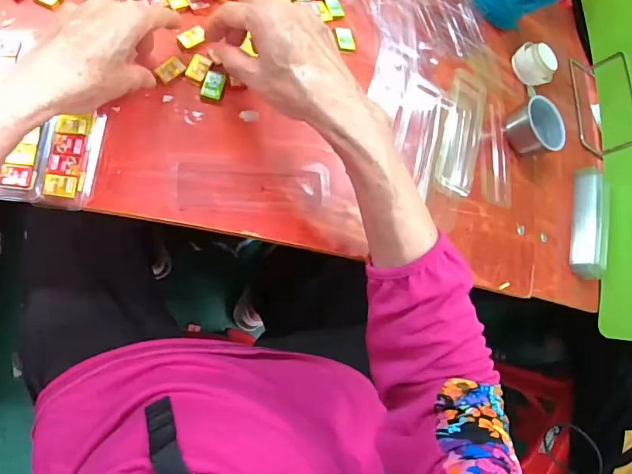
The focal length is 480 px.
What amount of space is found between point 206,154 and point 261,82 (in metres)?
0.09

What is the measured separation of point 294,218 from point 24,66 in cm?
24.8

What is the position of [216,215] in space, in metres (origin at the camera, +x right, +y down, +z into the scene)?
(-0.080, -0.018, 0.381)

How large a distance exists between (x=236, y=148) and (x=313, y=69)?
122mm

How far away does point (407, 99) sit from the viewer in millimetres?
456

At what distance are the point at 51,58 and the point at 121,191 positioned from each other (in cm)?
13.5

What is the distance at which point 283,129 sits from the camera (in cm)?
41.5

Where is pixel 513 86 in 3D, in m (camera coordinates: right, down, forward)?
(0.252, -0.188, 0.535)

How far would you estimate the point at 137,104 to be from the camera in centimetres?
36.2

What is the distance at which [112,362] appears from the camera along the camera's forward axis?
41.4 centimetres

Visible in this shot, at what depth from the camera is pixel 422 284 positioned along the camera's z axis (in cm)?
33.2

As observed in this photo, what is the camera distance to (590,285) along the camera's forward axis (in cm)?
55.5

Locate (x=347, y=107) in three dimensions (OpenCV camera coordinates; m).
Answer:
(0.023, -0.084, 0.304)

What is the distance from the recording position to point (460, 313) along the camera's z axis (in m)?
0.34

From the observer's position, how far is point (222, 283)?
104.1 centimetres

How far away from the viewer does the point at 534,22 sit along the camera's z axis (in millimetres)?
625
